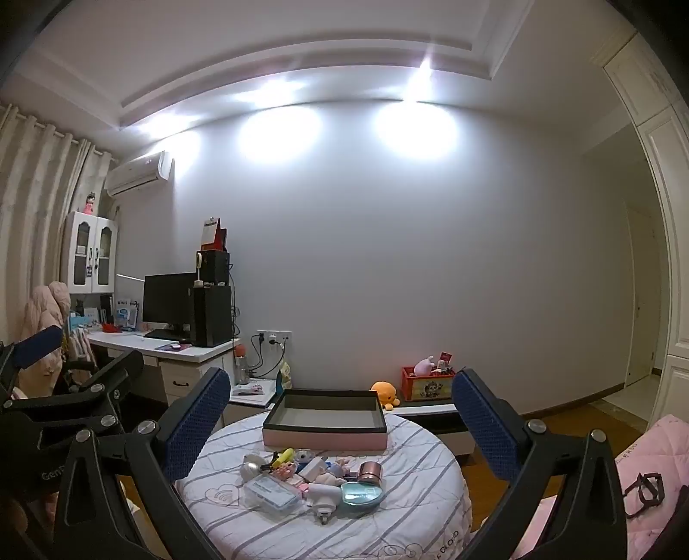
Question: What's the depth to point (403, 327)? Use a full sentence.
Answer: The camera is separated from point (403, 327) by 5.5 ft.

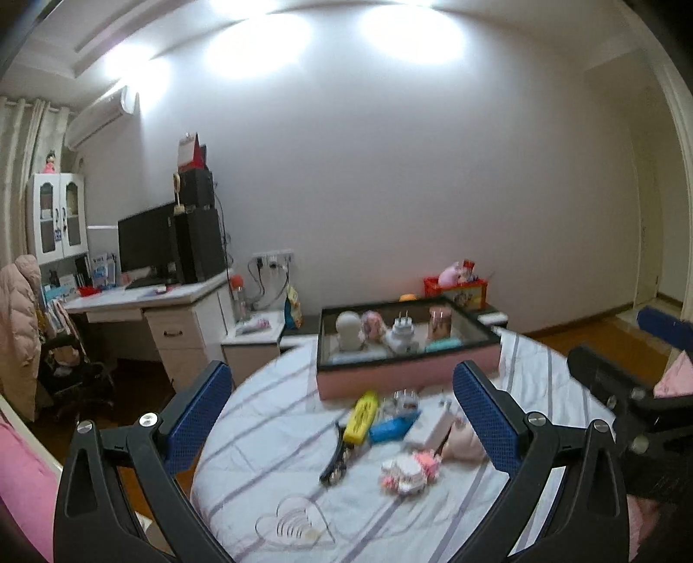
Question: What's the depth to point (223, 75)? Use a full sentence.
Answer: The camera is separated from point (223, 75) by 3.9 ft.

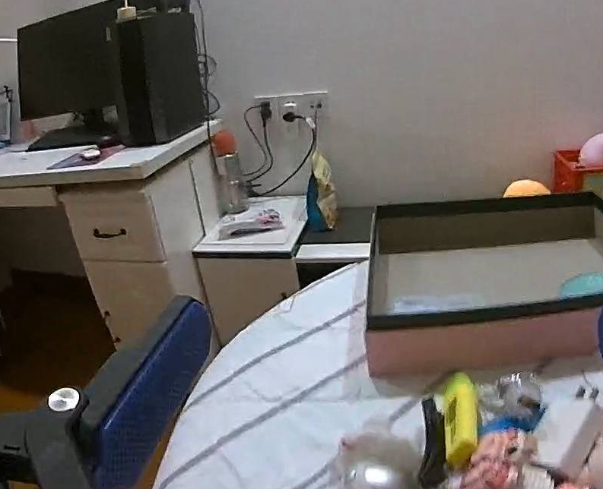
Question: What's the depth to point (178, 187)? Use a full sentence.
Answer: The camera is separated from point (178, 187) by 4.1 ft.

